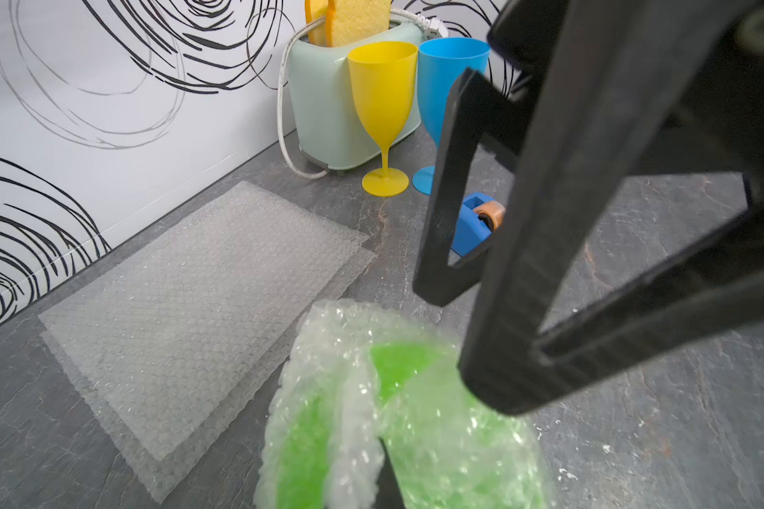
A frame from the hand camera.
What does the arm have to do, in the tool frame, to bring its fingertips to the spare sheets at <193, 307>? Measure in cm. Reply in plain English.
The TCP reaches the spare sheets at <193, 307> after a tool-frame translation of 18.9 centimeters left, 9.7 centimeters down and 22.8 centimeters forward.
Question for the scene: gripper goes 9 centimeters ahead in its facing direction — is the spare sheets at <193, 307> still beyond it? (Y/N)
Y
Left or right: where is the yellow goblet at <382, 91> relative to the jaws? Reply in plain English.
Compared with the jaws, the yellow goblet at <382, 91> is off to the right.
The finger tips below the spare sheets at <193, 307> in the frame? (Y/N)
Y.
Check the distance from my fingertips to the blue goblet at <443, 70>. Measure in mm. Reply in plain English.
The distance separating the blue goblet at <443, 70> from the fingertips is 387 millimeters.
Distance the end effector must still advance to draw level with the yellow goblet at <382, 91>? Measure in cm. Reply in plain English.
Along where the gripper points, the separation between its tips and the yellow goblet at <382, 91> is 35.8 centimeters.
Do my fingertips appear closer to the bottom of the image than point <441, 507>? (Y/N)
N.
